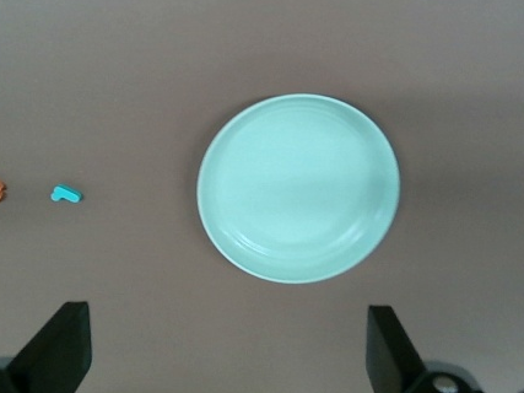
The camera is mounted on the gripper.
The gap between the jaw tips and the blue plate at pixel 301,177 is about 32.5cm.
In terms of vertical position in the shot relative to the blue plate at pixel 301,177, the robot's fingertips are further down.
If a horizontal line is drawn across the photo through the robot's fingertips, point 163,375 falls below it.
